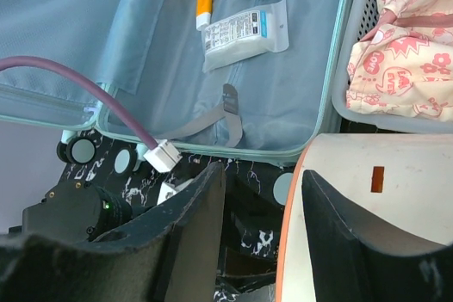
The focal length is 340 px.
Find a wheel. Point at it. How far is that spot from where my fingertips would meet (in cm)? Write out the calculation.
Where the fingertips would meet: at (259, 176), depth ≈ 14.9 cm
Wheel: at (81, 148), depth ≈ 63.9 cm
Ahead = object depth - fingertip depth = 63.9 - 14.9 = 49.0 cm
Right of the fingertips ≈ -34.6 cm
Down from the fingertips ≈ 1.1 cm
Total distance = sqrt(ahead^2 + right^2 + down^2) = sqrt(49.0^2 + (-34.6)^2 + 1.1^2) = 60.0 cm
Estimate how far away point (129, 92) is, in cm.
62.4
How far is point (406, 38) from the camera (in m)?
0.368
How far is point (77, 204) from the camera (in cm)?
24.9
